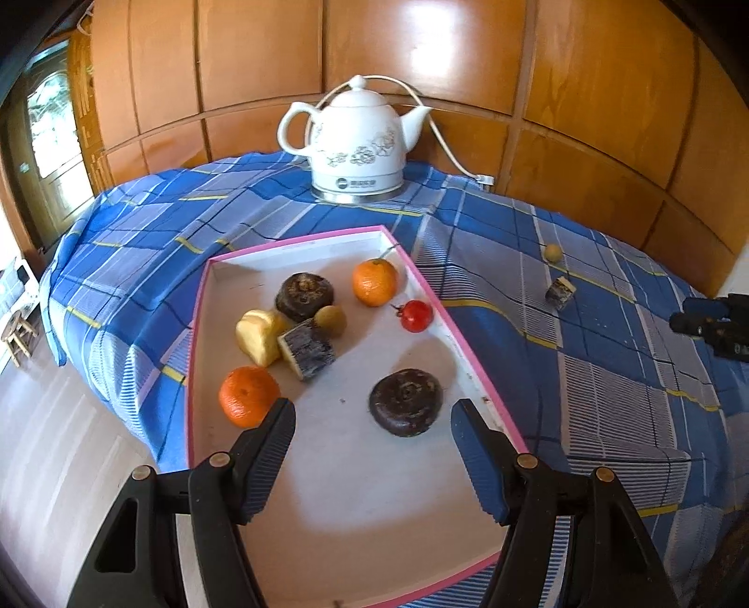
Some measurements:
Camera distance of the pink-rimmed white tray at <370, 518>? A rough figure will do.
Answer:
about 14 cm
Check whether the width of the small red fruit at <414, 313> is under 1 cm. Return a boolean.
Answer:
false
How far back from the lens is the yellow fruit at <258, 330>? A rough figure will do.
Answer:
about 19 cm
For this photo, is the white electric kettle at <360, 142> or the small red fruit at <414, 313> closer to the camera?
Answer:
the small red fruit
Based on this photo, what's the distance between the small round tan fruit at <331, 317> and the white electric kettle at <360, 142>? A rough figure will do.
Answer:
about 27 cm
